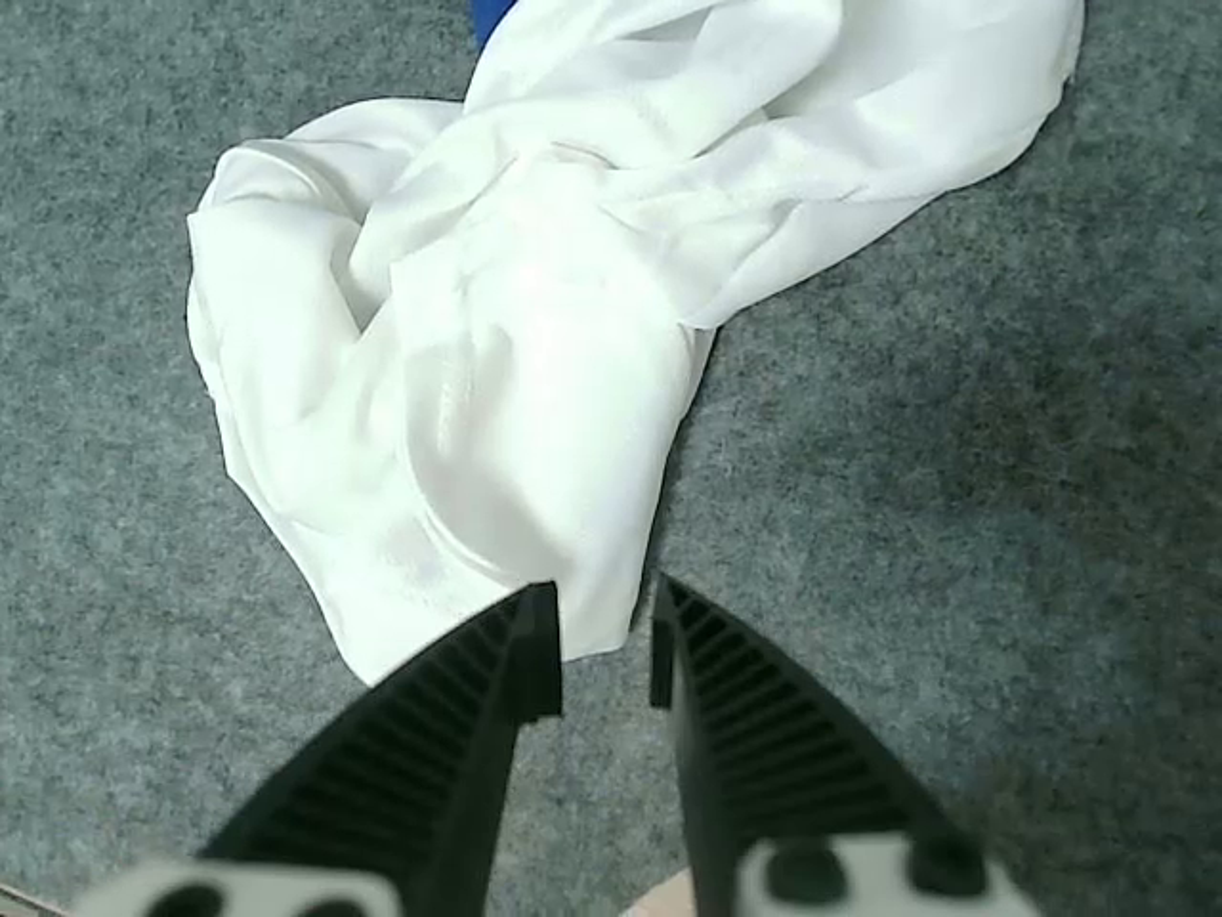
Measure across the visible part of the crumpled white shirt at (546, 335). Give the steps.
Physical span ≈ 24.2 cm
Edge pixels: (244, 491), (1076, 64)
Apparent span = √((1076 − 244)² + (491 − 64)²) = 935 px
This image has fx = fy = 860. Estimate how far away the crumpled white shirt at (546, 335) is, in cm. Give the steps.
Distance from the camera = focal length × physical span ÷ apparent span = 860 × 24.2 ÷ 935 = 22.3 cm
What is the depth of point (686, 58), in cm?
19.4
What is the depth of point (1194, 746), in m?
0.218
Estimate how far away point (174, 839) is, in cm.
26.4
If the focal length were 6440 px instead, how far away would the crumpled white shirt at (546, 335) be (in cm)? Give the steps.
Distance from the camera = focal length × physical span ÷ apparent span = 6440 × 24.2 ÷ 935 = 166.7 cm
